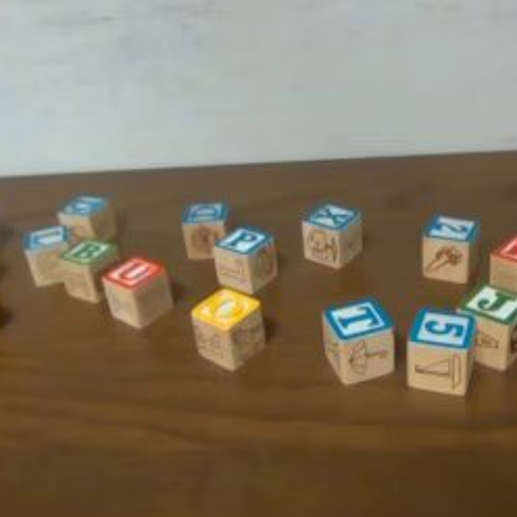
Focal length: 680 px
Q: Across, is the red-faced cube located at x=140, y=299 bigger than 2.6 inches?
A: No.
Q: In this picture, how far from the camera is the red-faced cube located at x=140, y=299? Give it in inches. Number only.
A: 16.3
